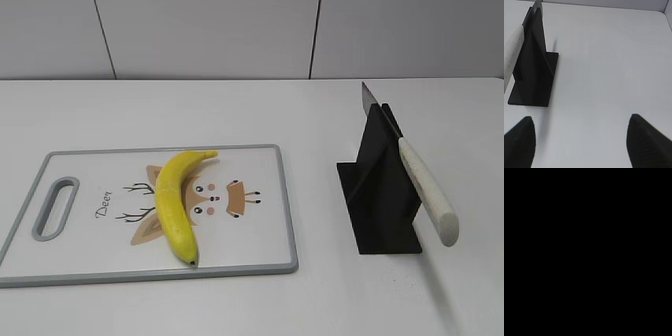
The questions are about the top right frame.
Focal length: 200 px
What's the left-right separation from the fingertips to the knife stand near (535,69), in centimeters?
Left: 8.8 cm
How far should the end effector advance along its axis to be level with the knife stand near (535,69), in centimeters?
27.8 cm
